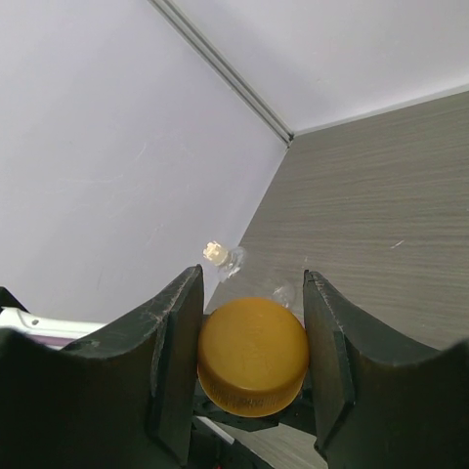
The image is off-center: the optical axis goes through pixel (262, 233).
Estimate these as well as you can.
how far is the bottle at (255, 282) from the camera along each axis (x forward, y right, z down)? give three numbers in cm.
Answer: 80.2, -1.4, 10.2
